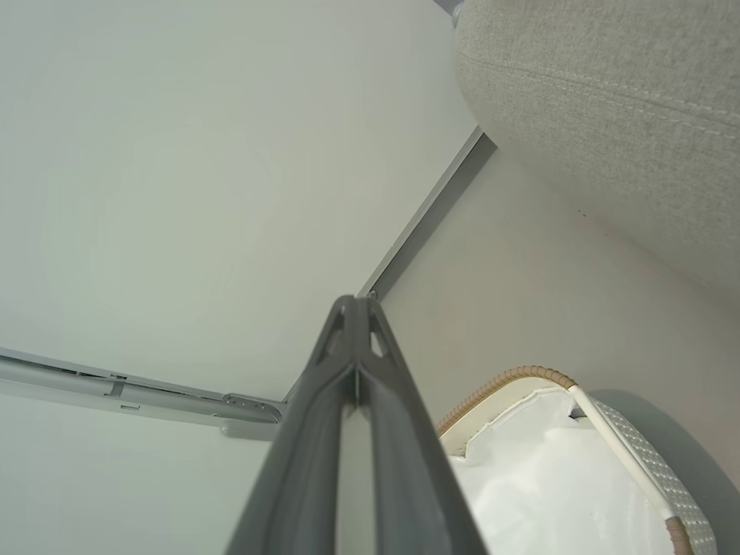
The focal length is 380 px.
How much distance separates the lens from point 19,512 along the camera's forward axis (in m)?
0.520

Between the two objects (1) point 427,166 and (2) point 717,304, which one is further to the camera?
(1) point 427,166

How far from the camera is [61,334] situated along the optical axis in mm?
768

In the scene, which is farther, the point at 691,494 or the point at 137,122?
the point at 137,122

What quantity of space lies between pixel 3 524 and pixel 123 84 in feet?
2.343

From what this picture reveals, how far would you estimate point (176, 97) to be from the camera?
1.940 feet

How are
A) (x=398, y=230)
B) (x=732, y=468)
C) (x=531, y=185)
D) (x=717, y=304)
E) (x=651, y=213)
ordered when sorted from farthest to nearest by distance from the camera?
1. (x=398, y=230)
2. (x=531, y=185)
3. (x=717, y=304)
4. (x=732, y=468)
5. (x=651, y=213)

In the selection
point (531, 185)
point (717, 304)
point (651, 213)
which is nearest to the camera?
point (651, 213)

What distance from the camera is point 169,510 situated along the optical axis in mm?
662

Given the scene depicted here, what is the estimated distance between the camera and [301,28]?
1.926 ft

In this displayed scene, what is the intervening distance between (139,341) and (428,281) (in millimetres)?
680

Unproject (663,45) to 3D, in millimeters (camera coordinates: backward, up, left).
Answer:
(-182, 107, -135)

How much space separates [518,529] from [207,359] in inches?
29.96

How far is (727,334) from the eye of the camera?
39.3cm

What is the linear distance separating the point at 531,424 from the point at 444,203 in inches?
21.18

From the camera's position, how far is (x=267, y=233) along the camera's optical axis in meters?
0.759

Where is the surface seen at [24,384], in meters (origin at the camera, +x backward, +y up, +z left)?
(-0.680, -0.213, 0.697)

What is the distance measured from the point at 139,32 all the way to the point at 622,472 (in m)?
0.818

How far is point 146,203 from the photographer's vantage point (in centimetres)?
66.8

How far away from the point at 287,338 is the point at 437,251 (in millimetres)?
418

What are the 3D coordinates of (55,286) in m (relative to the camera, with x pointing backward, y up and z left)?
(-0.702, -0.015, 0.630)

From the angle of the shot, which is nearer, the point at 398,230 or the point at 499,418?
the point at 499,418

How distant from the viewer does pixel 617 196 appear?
255 millimetres
